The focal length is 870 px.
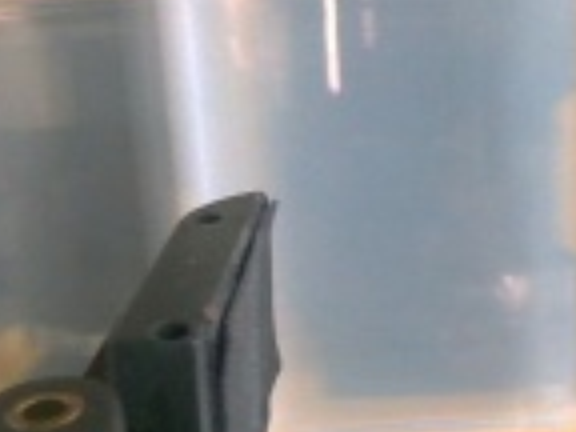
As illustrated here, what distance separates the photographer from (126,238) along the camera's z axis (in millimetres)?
232

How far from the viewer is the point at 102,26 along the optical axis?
221 mm

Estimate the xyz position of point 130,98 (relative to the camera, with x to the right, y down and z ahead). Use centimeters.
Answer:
(-3.9, -2.9, 22.4)

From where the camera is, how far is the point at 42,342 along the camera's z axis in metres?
0.240

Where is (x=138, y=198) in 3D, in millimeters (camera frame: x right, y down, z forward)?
(-38, -4, 229)

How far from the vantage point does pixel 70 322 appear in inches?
9.36

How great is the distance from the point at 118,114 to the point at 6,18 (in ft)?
0.116

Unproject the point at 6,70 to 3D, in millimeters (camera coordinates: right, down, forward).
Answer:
(-70, -36, 226)

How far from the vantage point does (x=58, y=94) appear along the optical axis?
226 mm

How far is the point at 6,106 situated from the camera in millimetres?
228

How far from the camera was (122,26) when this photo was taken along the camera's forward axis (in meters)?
0.221

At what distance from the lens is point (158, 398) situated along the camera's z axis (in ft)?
0.256

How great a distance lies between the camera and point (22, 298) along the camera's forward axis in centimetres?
23.8
